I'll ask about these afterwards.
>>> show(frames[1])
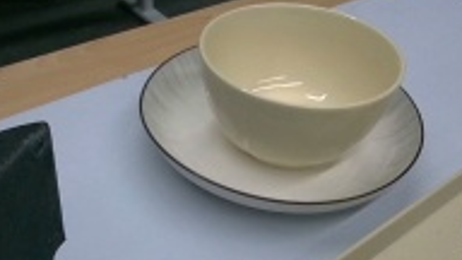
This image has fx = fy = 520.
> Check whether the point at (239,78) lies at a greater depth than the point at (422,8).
No.
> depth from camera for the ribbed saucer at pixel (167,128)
34.2cm.
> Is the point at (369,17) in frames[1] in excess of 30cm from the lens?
Yes.
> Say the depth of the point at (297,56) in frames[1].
36.9cm.
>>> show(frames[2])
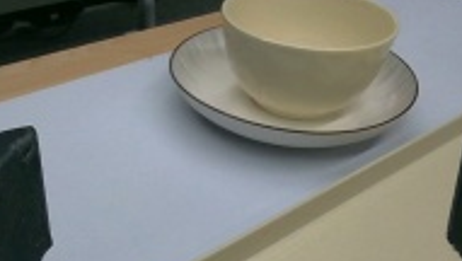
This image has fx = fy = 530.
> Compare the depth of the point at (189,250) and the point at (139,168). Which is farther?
The point at (139,168).
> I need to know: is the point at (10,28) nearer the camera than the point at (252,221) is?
No.
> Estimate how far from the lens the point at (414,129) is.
39.2cm.
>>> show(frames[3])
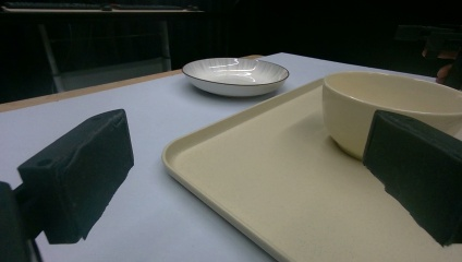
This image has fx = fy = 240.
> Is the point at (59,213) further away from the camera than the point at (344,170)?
No.
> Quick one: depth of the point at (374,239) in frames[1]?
27.5cm.
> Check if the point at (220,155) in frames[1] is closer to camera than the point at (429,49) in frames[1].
Yes.
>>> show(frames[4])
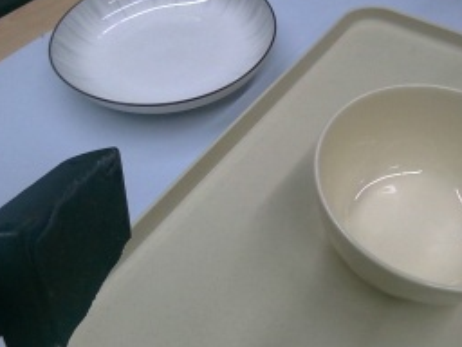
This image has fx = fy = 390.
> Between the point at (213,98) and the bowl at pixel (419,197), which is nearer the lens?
The bowl at pixel (419,197).
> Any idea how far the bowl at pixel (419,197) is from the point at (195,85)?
19.0cm.
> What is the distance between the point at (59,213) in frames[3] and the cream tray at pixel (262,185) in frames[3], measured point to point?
15.5cm.
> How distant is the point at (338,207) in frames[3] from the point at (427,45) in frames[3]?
32.6cm.
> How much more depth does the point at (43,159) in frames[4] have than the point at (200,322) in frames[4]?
8.8cm.
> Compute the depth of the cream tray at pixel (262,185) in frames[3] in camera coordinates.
19.4cm.
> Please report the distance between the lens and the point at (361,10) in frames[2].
40.5cm.
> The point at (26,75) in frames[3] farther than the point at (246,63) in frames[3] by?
91.3cm.
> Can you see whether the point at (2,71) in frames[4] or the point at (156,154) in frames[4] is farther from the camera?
The point at (2,71) in frames[4].
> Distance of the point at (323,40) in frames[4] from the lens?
32.9cm.
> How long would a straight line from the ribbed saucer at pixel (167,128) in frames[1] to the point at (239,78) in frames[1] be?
6.1cm.
